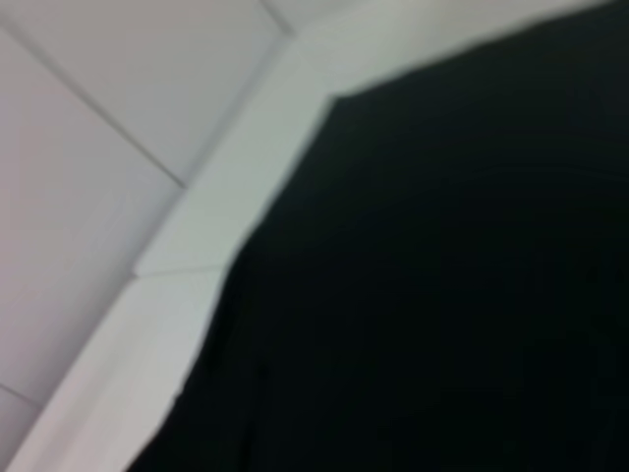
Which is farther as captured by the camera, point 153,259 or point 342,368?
point 153,259

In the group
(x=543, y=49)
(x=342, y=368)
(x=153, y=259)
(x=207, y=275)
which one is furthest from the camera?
(x=153, y=259)

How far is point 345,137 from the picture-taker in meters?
0.730

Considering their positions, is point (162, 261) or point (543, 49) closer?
point (543, 49)

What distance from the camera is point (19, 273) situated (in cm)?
81.9

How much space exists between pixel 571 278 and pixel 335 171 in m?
0.347

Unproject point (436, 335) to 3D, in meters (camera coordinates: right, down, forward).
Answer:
(0.084, 0.071, 0.430)

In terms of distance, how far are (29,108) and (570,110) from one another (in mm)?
686

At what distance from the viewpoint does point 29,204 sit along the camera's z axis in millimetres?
825

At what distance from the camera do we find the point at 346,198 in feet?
2.086

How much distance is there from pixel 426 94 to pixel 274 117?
35.3cm

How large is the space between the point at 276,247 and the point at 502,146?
265 millimetres

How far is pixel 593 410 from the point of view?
0.327m

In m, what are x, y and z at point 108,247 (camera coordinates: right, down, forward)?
(-0.318, 0.014, 0.899)

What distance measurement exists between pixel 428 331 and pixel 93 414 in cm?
45.1

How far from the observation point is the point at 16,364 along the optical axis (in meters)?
0.823

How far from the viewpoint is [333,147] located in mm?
731

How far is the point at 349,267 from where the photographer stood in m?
0.552

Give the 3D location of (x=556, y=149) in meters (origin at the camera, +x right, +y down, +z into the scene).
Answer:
(0.188, -0.070, 0.478)

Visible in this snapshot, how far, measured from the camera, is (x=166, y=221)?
0.961 m

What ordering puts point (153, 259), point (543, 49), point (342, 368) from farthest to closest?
1. point (153, 259)
2. point (543, 49)
3. point (342, 368)

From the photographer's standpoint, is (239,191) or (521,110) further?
(239,191)

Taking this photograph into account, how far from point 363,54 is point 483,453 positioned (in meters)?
0.680
